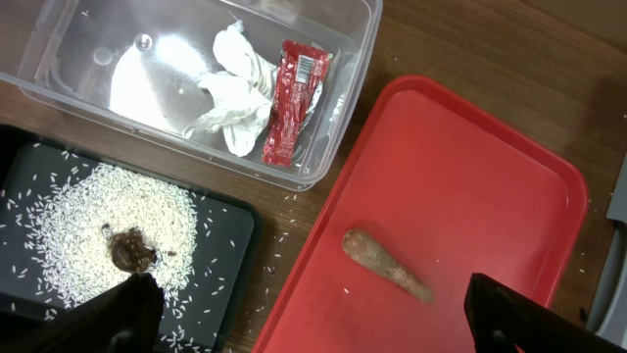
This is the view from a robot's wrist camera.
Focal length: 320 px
How should I move — left/right, up/down — so the gripper aims at the red-and-white wrapper at pixel (296, 93)? Use cm.
Answer:
Left 2 centimetres and up 0 centimetres
Along the tool's pointing axis, how far past the tip is the red-and-white wrapper at pixel (296, 93)? Use cm.
Answer:
About 27 centimetres
